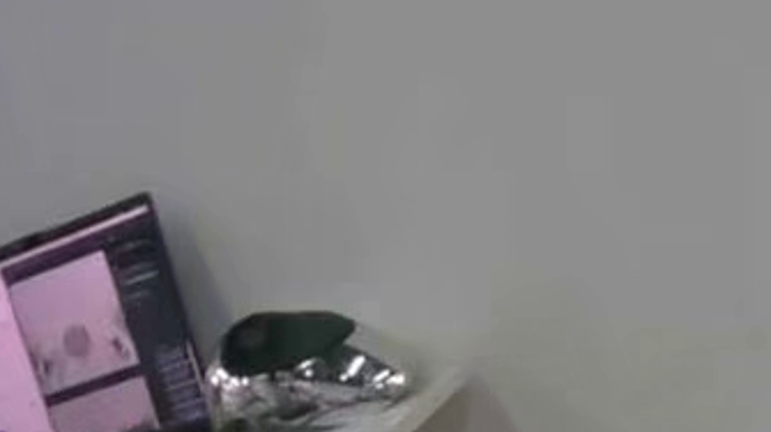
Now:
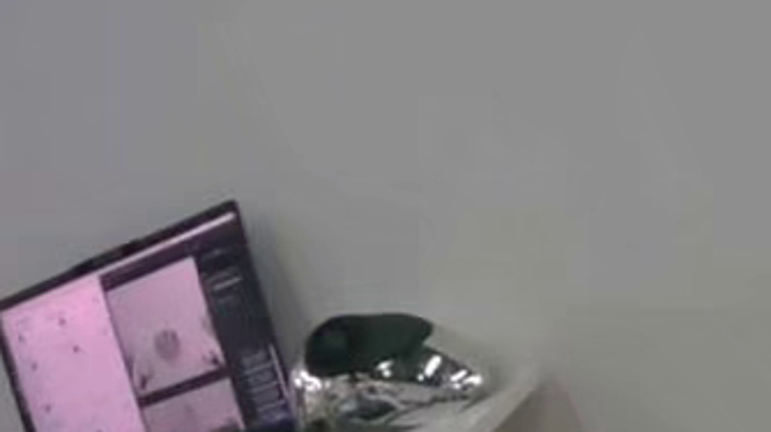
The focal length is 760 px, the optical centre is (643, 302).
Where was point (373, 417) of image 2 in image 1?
[293, 416]
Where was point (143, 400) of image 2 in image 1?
[50, 399]
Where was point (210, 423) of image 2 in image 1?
[123, 422]
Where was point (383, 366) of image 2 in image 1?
[304, 365]
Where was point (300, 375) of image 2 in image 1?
[217, 373]
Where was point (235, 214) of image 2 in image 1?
[149, 207]
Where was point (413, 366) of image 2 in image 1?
[335, 365]
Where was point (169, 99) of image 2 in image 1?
[77, 86]
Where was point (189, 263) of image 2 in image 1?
[99, 256]
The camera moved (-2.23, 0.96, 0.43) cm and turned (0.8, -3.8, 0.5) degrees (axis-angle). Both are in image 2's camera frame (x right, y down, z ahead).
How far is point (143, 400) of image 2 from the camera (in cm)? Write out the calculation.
Same point in image 1: (50, 399)
Lens distortion: too large to triangulate
Estimated depth ≈ 81.8 cm
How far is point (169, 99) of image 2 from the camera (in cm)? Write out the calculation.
Same point in image 1: (77, 86)
Lens distortion: too large to triangulate
Estimated depth ≈ 77.5 cm
